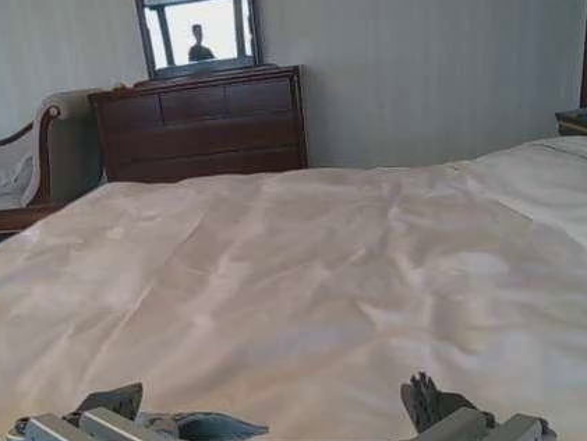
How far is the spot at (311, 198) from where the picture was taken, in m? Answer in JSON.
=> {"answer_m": 1.23}
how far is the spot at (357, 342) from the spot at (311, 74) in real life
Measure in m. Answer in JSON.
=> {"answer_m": 3.00}
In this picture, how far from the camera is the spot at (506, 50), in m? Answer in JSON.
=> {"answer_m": 3.35}
